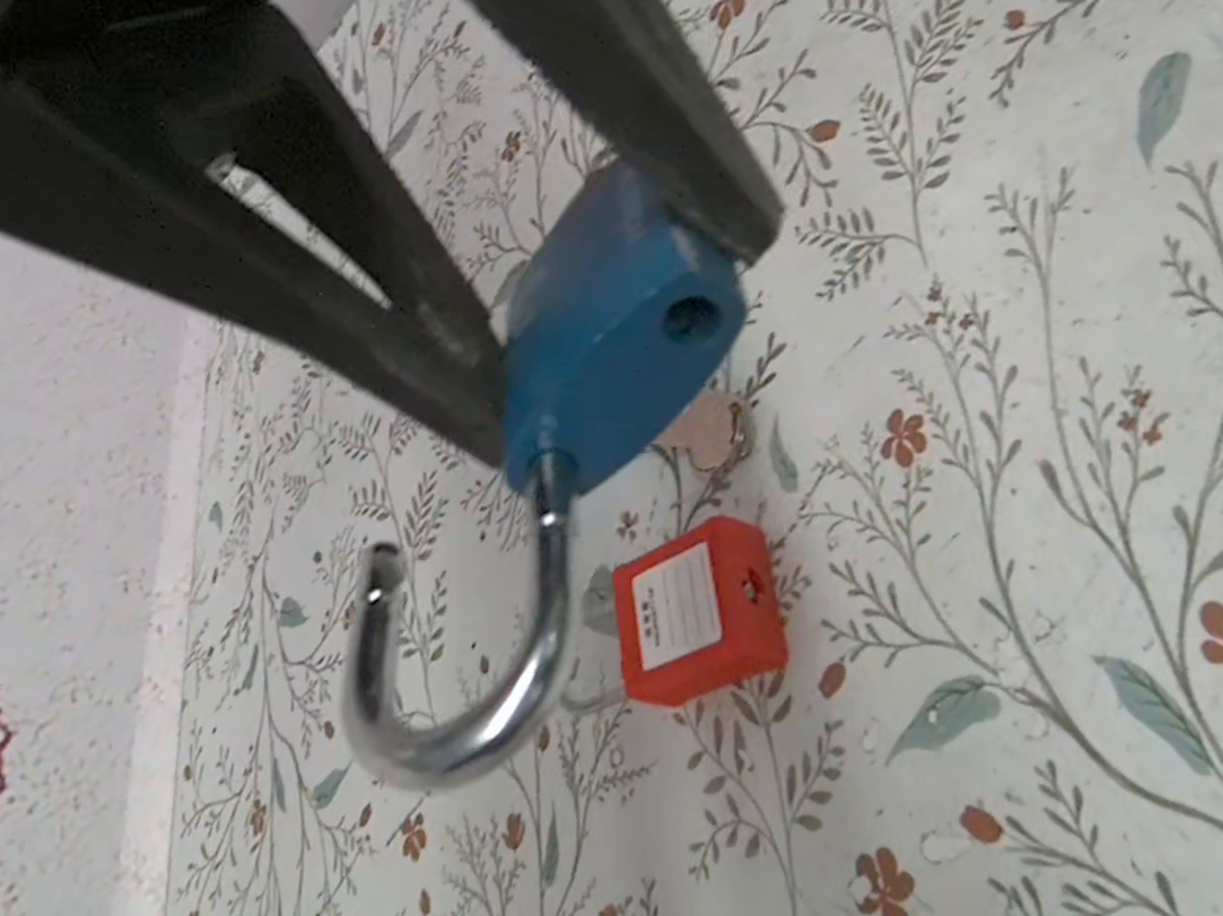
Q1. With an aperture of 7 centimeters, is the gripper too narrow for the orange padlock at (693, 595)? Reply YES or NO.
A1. NO

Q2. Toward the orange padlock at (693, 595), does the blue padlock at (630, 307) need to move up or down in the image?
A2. Down

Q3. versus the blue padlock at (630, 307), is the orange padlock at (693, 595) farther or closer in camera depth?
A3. Farther

